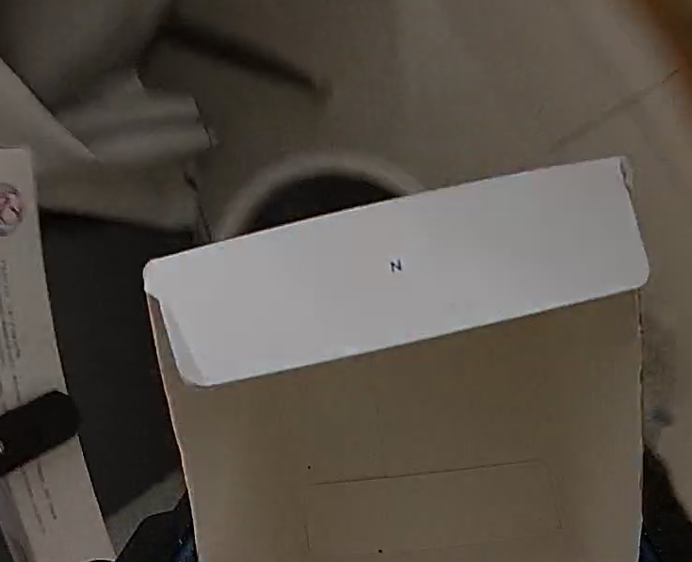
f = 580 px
| the spot at (23, 123) to the spot at (595, 373) dist (mm) | 481 |
| distance camera to the spot at (425, 508) (mm) | 134 |
| distance camera to the spot at (452, 425) (mm) | 138 |
| the spot at (136, 37) range from camera (mm) | 395 |
| distance from camera to the spot at (166, 5) (mm) | 384 |
